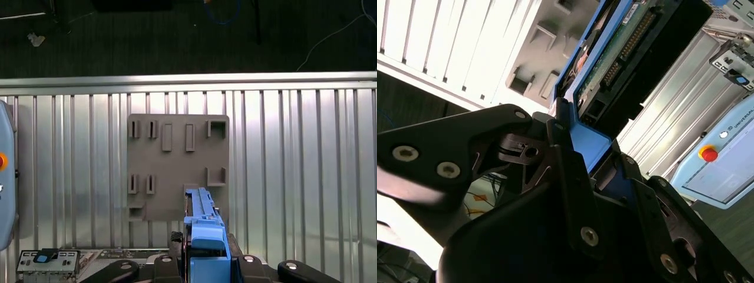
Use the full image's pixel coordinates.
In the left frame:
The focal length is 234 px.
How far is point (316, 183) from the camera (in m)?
0.486
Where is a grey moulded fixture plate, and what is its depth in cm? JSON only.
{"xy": [177, 153], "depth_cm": 47.3}
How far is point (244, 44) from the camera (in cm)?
130.8
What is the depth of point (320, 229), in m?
0.486
